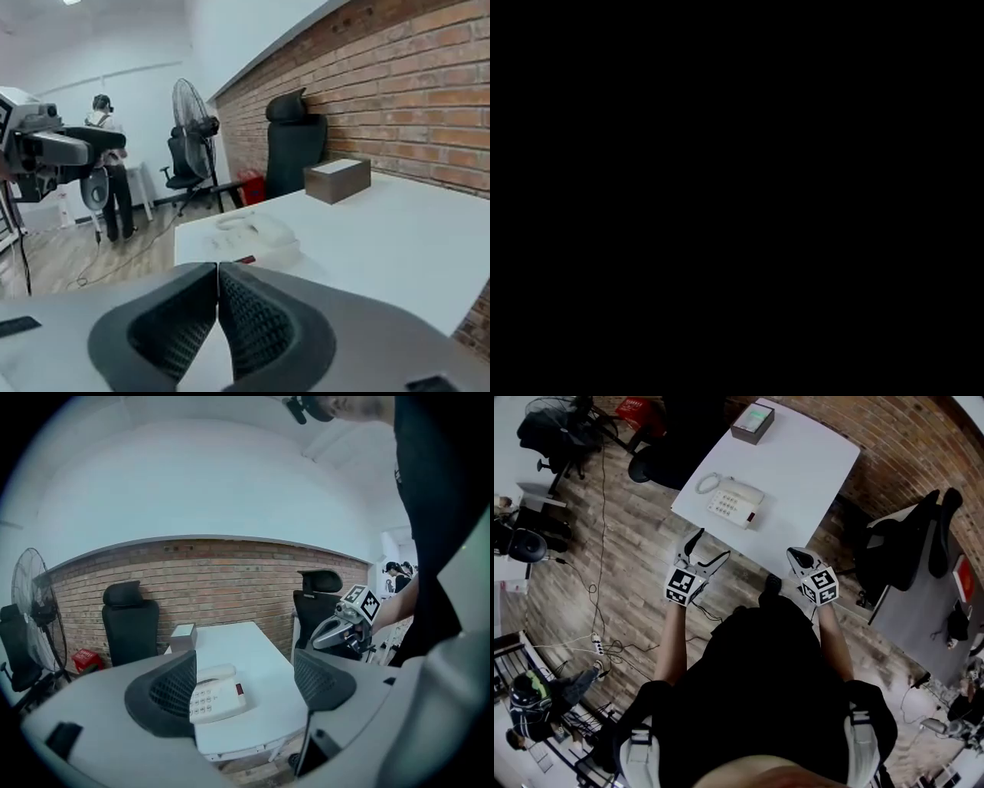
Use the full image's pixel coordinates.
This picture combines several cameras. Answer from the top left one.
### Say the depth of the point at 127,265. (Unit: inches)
67.3 inches

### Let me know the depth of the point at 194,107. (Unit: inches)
53.7 inches

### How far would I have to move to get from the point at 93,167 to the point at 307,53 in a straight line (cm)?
112.9 centimeters

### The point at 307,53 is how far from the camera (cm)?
90.5 centimeters

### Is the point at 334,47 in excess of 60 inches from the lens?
no

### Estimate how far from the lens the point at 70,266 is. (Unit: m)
1.677 meters

